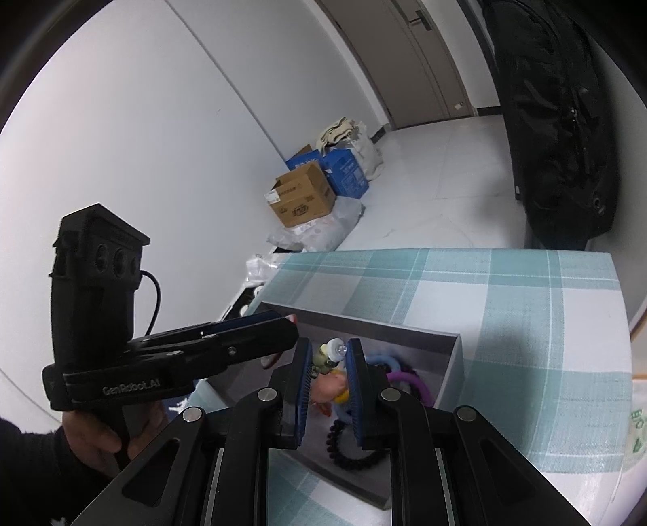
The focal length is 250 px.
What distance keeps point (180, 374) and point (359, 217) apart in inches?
47.69

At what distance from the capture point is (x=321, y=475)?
0.314 feet

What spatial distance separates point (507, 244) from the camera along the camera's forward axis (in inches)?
26.72

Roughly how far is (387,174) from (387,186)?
16.2cm

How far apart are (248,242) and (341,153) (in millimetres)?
684

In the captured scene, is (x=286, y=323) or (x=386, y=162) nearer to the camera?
(x=286, y=323)

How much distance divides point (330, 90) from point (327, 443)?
6.852ft

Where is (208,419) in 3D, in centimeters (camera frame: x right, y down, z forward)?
(-4.1, 4.6, 6.7)

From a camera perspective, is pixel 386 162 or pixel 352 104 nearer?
pixel 386 162

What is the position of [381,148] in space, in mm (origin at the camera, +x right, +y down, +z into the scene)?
(435, -1097, 1824)

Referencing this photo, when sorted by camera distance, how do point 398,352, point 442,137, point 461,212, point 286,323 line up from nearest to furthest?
point 286,323 → point 398,352 → point 461,212 → point 442,137

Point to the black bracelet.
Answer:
(352, 457)

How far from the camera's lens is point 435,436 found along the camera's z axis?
0.062 metres

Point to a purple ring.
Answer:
(413,382)

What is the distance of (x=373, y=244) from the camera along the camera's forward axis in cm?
102.3

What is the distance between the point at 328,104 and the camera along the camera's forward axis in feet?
4.935

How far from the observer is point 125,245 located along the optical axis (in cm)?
13.2

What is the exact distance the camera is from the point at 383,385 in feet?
0.281

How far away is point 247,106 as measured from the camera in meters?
1.036
